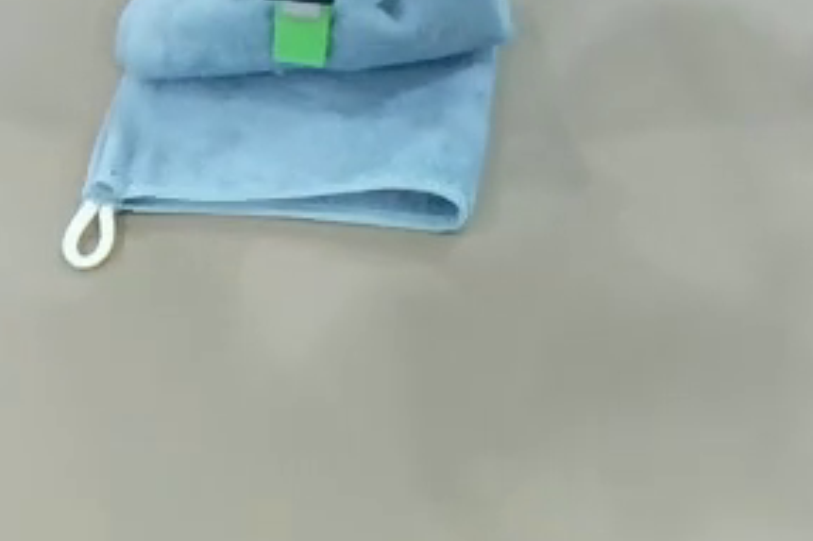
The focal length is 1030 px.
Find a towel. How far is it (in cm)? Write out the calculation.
Position in the image: (372, 137)
Opposite edges: (111, 105), (490, 89)
Apparent size = √((490 − 111)² + (105 − 89)²) = 379 px
Actual size ≈ 17.9 cm
Distance from the camera = focal length × actual size ÷ apparent size = 1030 × 17.9 ÷ 379 = 48.6 cm
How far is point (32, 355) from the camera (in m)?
0.398
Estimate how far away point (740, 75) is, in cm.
48.1
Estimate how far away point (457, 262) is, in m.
0.418
